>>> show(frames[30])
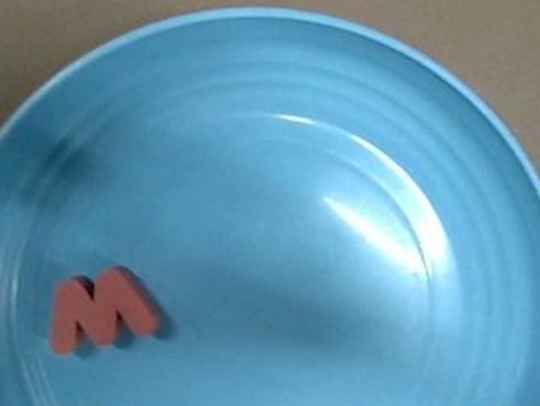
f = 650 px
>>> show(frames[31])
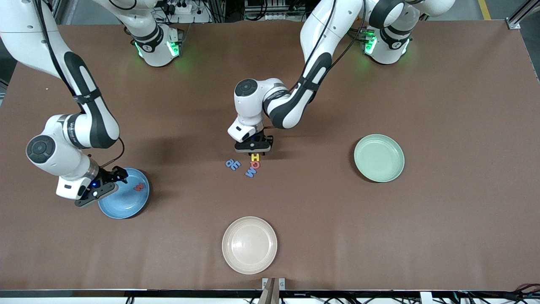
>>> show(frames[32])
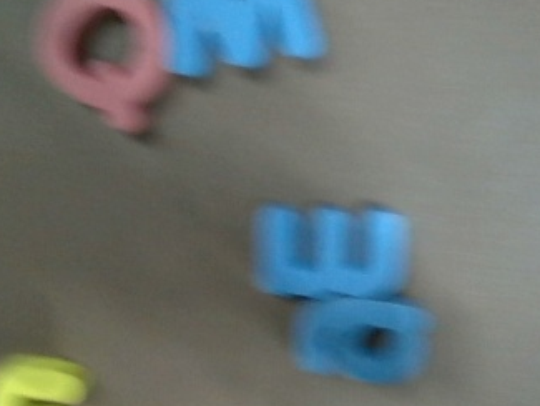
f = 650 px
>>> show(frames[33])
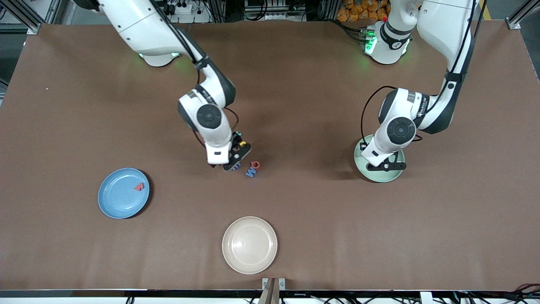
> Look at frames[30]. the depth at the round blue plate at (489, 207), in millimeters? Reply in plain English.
The photo places the round blue plate at (489, 207) at a depth of 206 millimeters.
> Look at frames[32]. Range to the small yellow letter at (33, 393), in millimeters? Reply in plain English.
The estimated depth of the small yellow letter at (33, 393) from the camera is 185 millimeters.
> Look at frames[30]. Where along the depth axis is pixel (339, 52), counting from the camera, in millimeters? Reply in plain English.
The distance between the lens and pixel (339, 52) is 197 millimeters.
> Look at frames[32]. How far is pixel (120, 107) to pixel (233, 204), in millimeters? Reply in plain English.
Measured in 3D, the distance from pixel (120, 107) to pixel (233, 204) is 39 millimeters.
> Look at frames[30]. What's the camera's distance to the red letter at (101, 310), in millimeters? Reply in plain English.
The red letter at (101, 310) is at a depth of 214 millimeters.
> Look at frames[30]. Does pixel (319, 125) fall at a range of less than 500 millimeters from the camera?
yes
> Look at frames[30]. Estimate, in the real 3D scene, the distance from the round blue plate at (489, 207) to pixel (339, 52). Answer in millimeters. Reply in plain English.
The distance separating the round blue plate at (489, 207) and pixel (339, 52) is roughly 70 millimeters.
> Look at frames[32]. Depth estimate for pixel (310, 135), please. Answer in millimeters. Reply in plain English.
The distance between the camera and pixel (310, 135) comes out to 174 millimeters.
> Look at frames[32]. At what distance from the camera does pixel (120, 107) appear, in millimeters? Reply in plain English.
Pixel (120, 107) is at a depth of 170 millimeters.
